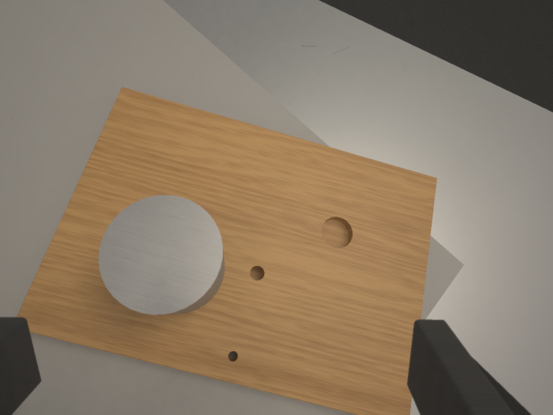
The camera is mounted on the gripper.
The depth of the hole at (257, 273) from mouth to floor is 0.01 meters.
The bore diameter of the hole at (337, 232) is 0.02 meters.
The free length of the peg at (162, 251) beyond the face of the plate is 0.05 meters.
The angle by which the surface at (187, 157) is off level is 0 degrees.
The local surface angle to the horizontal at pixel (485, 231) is 0 degrees.
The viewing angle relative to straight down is 18 degrees.
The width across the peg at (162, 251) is 0.05 meters.
